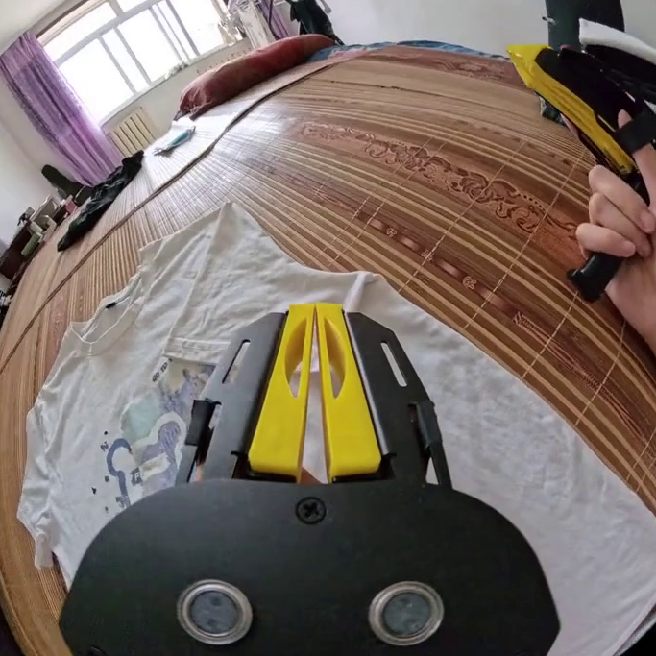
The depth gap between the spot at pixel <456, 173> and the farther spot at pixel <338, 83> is 23.2 centimeters.
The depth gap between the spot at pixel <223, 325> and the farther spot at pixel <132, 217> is 25.1 centimeters.
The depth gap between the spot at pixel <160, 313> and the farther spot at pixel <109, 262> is 13.2 centimeters.
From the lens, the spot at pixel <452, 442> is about 18.3 centimeters away.
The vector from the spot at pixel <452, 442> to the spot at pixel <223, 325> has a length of 25.4 centimeters.
